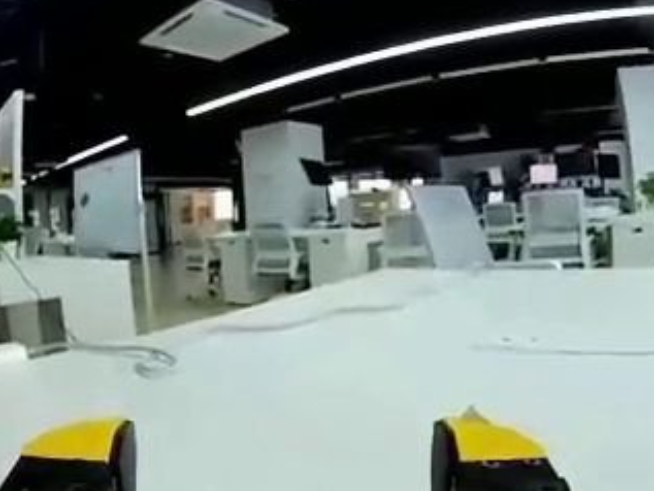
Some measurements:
[request] 26 ft — is the spot at pixel (531, 176) closer than that to the camera? Write 1 for yes and 0 for no.
[reply] 1
[request] Distance between the spot at pixel (368, 438) and the spot at pixel (50, 393) please
(Unit: feet)
[reply] 1.0
[request] Measured from the camera, is the spot at pixel (50, 393) farther than the spot at pixel (118, 137)? Write 1 for yes and 0 for no.
[reply] 0
